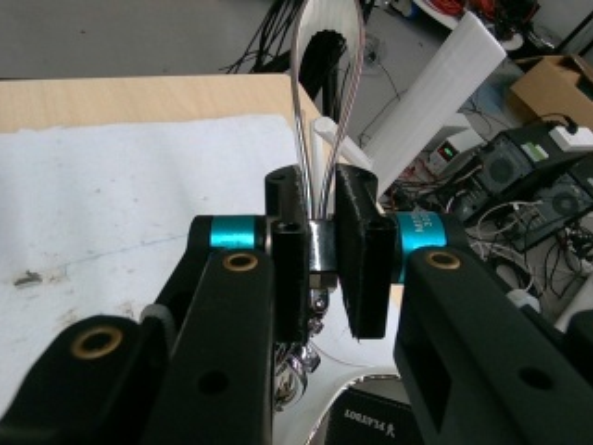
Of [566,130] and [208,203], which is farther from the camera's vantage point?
[566,130]

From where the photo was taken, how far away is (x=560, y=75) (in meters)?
1.96

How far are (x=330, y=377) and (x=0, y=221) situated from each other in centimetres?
27.3

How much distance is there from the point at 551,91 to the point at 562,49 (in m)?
0.69

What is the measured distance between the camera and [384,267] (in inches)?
3.44

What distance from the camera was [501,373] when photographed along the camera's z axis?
51 millimetres

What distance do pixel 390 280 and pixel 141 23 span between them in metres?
1.76

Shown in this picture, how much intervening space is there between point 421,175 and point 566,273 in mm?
676

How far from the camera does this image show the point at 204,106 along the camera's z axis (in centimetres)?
44.8

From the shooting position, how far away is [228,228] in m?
0.09

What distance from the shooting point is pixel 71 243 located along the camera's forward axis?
0.30 metres

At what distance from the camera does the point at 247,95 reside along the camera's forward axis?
0.48 meters

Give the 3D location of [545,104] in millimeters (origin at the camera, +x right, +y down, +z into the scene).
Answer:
(1239, -586, 2027)

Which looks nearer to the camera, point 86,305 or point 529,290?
point 86,305

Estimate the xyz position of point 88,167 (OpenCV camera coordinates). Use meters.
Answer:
(-0.181, -0.047, 0.343)

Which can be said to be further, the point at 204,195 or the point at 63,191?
the point at 204,195

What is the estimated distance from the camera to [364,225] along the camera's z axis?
0.09m

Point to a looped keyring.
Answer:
(328, 84)
